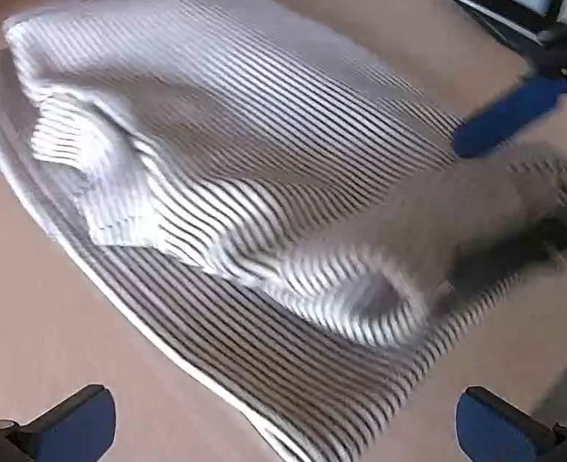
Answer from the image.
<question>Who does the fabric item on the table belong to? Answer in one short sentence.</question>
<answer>I can't tell who owns it from the photo.</answer>
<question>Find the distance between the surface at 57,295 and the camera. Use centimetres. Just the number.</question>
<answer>22.6</answer>
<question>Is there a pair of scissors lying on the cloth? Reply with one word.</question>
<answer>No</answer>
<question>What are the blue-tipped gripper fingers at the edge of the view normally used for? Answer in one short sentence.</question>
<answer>They are used for grasping and holding objects.</answer>
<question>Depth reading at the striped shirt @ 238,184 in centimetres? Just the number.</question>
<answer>23.2</answer>
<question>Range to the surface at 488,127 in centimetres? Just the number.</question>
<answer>24.4</answer>
